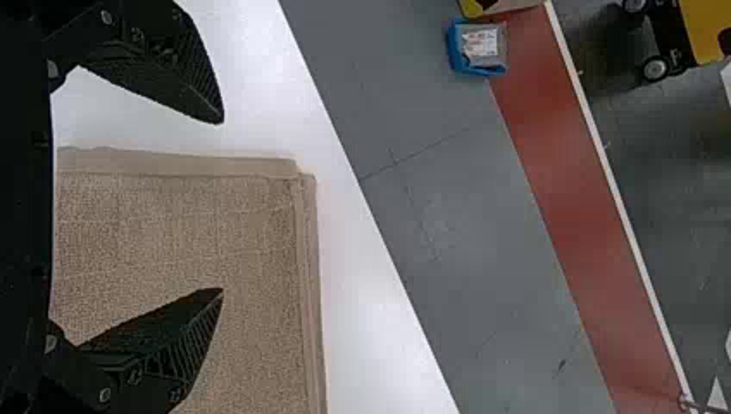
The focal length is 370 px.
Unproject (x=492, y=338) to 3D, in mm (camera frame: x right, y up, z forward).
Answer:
(536, -566, 1576)

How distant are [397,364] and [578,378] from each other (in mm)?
2022

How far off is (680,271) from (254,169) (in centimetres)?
364.6

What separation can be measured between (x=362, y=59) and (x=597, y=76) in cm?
201.8

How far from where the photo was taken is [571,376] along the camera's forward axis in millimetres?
1858

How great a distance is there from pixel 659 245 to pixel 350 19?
2.76 meters

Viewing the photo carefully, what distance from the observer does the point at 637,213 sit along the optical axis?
2.59 metres

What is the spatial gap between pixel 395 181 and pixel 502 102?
86.0 centimetres

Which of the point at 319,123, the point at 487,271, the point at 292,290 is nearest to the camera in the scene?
the point at 292,290

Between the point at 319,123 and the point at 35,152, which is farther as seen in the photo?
the point at 319,123

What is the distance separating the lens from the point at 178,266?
9.71 inches

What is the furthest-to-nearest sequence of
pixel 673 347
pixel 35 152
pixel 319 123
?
1. pixel 673 347
2. pixel 319 123
3. pixel 35 152

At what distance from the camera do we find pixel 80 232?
220 millimetres

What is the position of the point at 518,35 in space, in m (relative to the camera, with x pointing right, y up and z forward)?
(0.848, 0.946, 2.062)

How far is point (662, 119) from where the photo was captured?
10.432 ft

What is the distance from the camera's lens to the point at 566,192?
6.876 feet

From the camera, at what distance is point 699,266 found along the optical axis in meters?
3.12

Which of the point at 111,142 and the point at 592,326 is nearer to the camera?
the point at 111,142

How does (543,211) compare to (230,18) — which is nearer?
(230,18)

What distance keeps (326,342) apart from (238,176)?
0.480 feet

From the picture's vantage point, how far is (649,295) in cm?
249.1

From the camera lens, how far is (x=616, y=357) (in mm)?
2127

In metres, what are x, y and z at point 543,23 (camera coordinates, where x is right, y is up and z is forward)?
(1.085, 1.109, 2.252)
